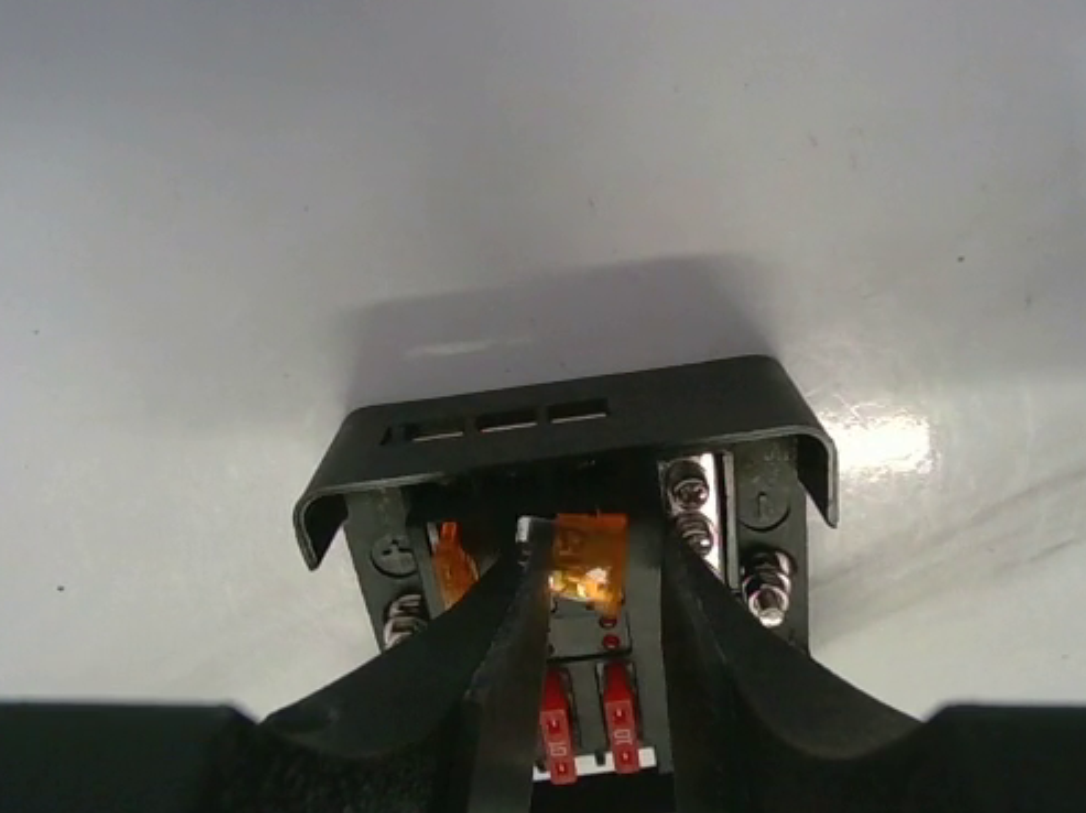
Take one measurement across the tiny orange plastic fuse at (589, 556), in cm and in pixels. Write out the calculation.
Real size ~ 1.5 cm
Edge pixels: (586, 602), (592, 516)
Size in pixels = sqrt((592 - 586)**2 + (602 - 516)**2) = 86 px
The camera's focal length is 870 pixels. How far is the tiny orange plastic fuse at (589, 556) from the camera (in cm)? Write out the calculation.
Distance = focal length * real size / size in pixels = 870 * 1.5 / 86 = 15.2 cm
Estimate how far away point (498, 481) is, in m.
0.152
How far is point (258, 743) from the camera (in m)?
0.038
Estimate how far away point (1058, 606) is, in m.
0.194
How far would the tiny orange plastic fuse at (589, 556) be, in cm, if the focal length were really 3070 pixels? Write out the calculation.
Distance = focal length * real size / size in pixels = 3070 * 1.5 / 86 = 53.5 cm
